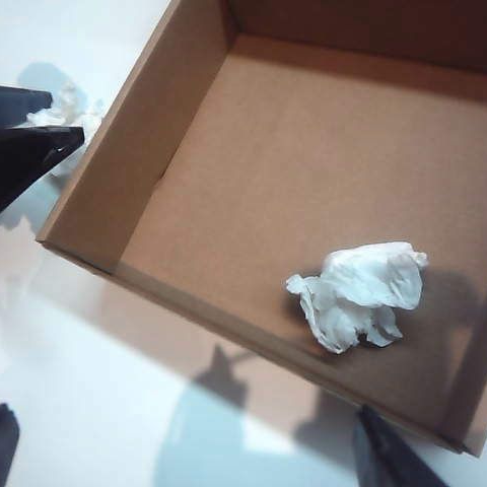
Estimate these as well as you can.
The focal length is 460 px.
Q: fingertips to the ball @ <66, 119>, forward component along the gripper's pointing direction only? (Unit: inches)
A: roughly 9.7 in
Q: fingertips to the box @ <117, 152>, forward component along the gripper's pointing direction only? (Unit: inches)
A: roughly 6.8 in
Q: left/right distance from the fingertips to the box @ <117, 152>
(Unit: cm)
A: 5.5 cm to the left
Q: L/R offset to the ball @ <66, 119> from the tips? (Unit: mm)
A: 106 mm to the left
